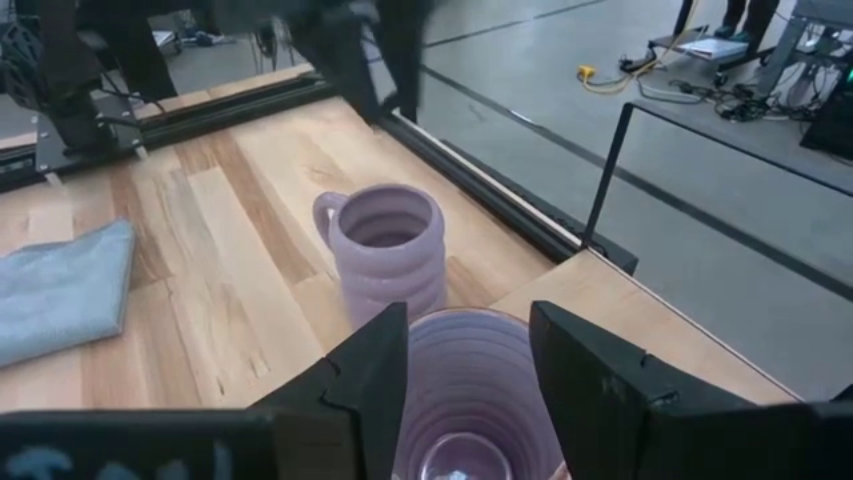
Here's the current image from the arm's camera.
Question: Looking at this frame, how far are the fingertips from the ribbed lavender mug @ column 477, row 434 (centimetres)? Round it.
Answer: ~16cm

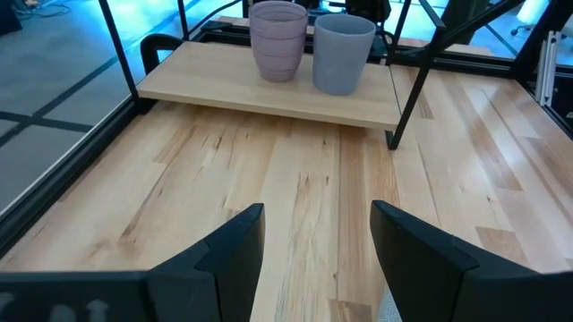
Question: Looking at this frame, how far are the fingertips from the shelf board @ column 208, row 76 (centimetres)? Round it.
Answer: ~42cm

